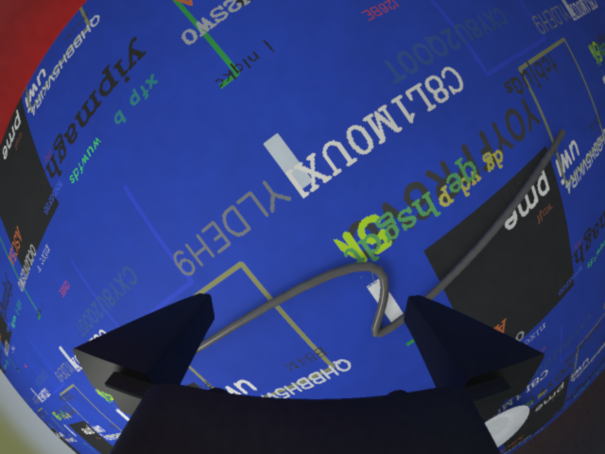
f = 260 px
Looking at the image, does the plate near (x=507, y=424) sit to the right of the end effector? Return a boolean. true
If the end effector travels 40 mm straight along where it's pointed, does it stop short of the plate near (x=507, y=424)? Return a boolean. true
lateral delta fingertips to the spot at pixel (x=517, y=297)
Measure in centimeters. 19.5 cm right
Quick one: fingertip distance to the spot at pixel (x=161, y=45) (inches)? 8.1 in
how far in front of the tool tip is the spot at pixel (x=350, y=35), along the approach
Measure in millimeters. 82 mm
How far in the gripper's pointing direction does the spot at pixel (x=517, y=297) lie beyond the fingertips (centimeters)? 7.6 cm
